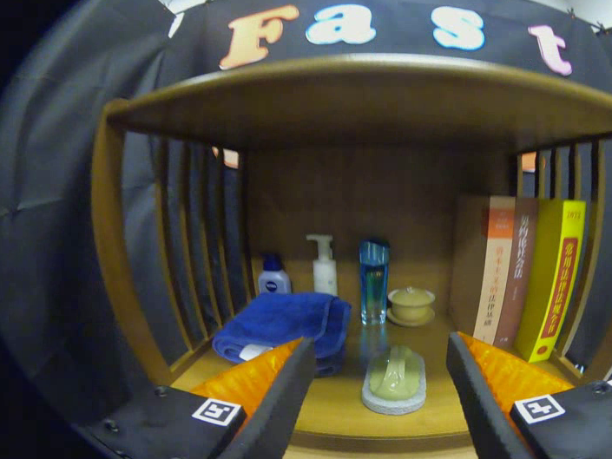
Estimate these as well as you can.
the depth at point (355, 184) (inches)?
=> Roughly 20.7 in
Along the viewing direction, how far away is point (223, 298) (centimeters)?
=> Roughly 49.6 cm
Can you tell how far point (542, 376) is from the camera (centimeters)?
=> Roughly 6.6 cm
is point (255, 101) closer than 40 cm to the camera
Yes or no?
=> Yes
